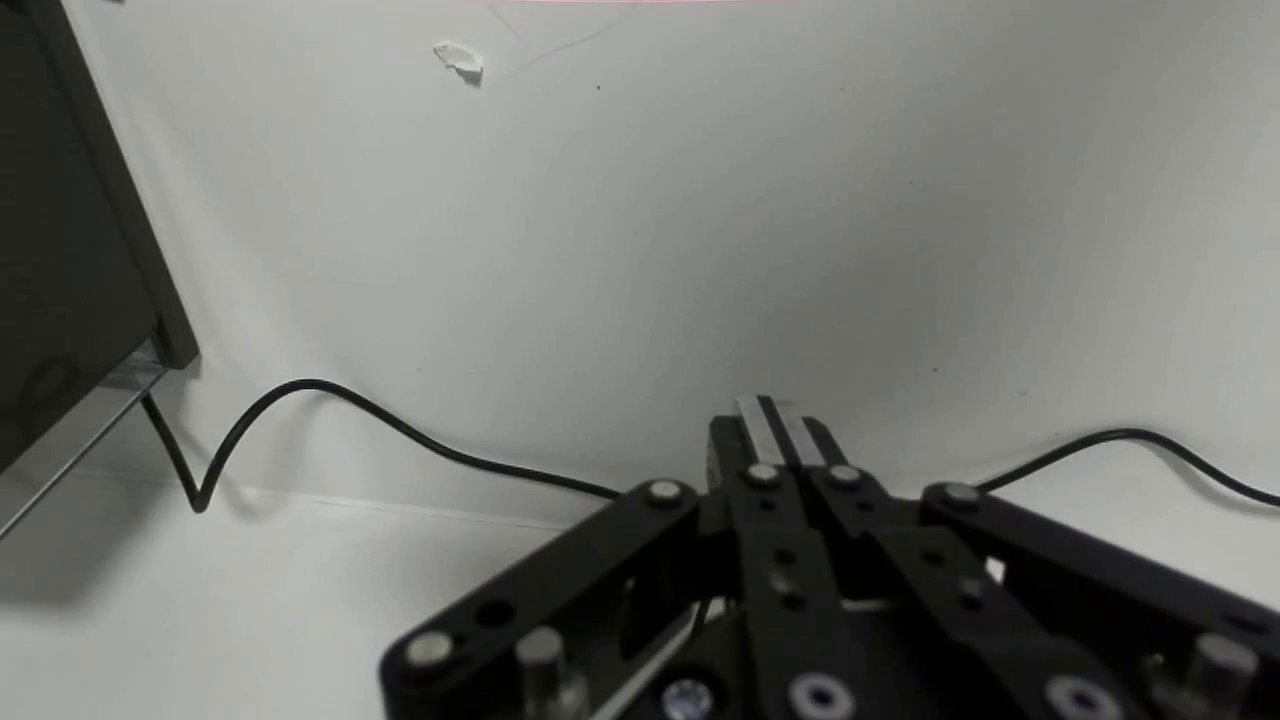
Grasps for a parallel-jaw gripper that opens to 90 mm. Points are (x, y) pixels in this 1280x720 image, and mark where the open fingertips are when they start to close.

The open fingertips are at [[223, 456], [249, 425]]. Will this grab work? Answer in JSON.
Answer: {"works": false, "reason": "too_narrow"}

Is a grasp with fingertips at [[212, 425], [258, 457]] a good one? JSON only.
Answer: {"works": true}

